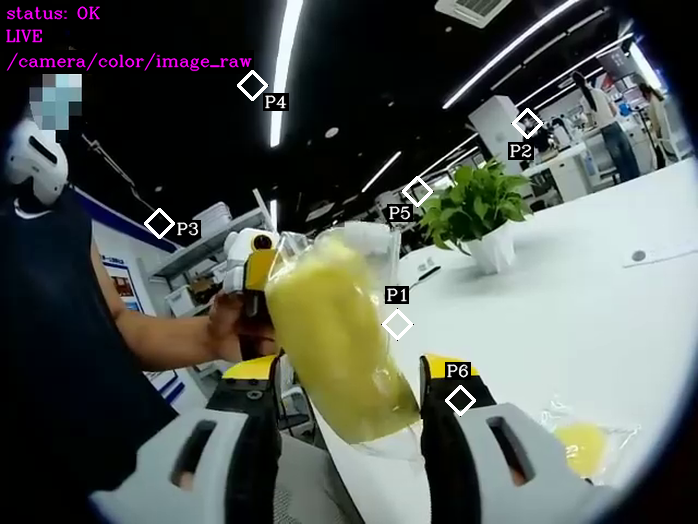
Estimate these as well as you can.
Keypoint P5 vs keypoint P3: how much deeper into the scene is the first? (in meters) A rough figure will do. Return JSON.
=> {"answer_m": 2.6}
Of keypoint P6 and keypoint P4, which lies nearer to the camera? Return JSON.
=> {"answer": "keypoint P6"}
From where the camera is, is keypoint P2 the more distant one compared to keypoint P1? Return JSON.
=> {"answer": true}
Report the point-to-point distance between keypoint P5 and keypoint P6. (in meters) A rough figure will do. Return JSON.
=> {"answer_m": 5.6}
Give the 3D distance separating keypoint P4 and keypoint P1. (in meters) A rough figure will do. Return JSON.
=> {"answer_m": 2.5}
